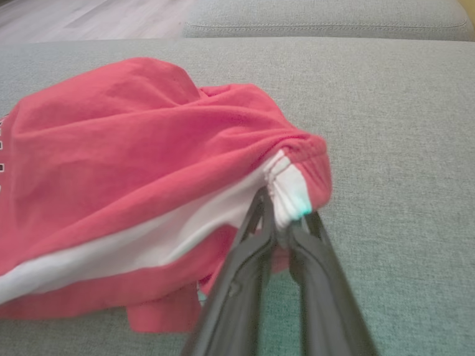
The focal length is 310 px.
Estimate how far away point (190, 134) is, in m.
0.131
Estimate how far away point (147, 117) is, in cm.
13.2
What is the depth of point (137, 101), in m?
0.157
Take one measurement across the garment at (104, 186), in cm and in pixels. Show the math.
Actual size ≈ 12.2 cm
Edges: (104, 66), (106, 308)
Size in the image = √((106 - 104)² + (308 - 66)²) = 242 px
